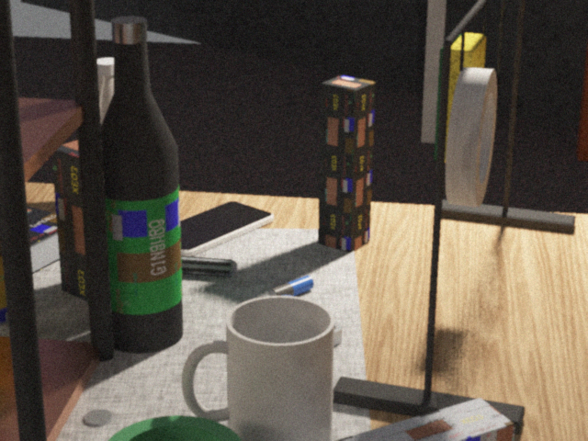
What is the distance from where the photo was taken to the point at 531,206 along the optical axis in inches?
145.47

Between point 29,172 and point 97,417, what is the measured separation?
0.236m

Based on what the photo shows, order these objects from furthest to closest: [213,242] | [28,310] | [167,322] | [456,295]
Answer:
[213,242]
[456,295]
[167,322]
[28,310]

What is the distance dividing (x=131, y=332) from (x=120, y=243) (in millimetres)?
87

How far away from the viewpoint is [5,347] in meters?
1.074

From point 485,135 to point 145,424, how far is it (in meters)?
0.376

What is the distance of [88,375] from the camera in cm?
104.5

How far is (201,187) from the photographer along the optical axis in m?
3.823

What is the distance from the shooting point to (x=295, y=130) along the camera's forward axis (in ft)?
14.384

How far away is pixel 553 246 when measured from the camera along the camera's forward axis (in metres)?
1.331

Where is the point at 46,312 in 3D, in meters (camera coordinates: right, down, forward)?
(-0.243, 0.091, 1.169)

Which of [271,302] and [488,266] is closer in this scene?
[271,302]

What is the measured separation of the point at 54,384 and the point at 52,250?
11.33 inches

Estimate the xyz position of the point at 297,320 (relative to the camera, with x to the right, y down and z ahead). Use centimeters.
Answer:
(0.3, 8.1, 97.2)

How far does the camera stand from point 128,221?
3.427ft

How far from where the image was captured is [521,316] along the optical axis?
1.171m

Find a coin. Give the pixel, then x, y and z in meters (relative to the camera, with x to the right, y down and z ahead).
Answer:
(98, 417), at (-0.162, 0.163, 0.988)

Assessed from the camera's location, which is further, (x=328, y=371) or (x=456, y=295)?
(x=456, y=295)
